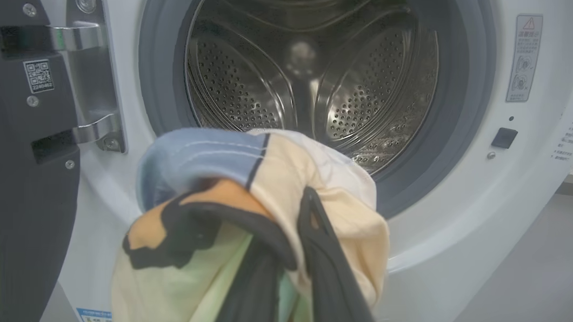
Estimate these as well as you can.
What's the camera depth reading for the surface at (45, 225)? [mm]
Around 201 millimeters.
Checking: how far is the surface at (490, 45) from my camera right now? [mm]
Around 210 millimeters.
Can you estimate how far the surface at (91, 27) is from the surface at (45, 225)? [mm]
Around 151 millimeters.
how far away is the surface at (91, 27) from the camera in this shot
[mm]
Around 192 millimeters.
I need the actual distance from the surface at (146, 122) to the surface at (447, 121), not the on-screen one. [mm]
Around 292 millimeters.
